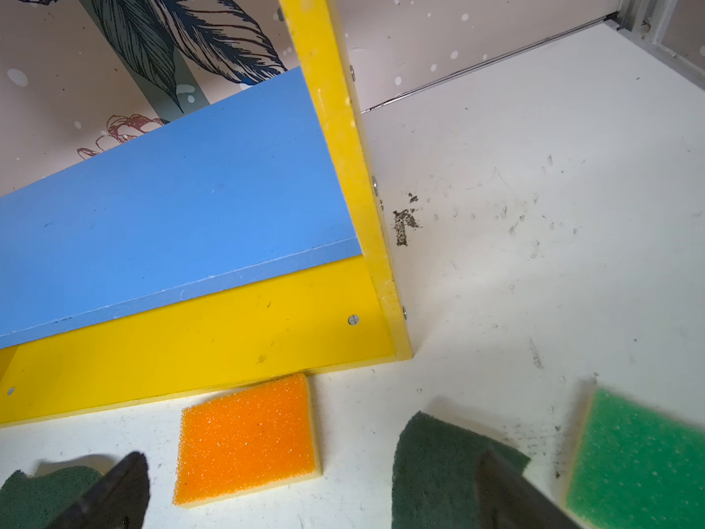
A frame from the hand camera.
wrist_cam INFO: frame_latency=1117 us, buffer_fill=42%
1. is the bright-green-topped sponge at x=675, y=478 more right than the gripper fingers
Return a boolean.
True
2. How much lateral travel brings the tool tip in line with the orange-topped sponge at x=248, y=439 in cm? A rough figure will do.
Left: 5 cm.
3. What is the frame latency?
1117 us
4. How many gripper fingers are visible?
Two gripper fingers are visible.
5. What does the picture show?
A blue and yellow wooden structure stands on a scuffed white surface, with orange and green sponges in front of it and a gripper's dark fingers at the bottom edge.
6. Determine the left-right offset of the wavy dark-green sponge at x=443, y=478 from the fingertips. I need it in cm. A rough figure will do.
Right: 8 cm.
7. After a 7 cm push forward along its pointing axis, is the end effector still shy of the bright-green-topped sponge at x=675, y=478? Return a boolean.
False
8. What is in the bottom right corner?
A bright green sponge
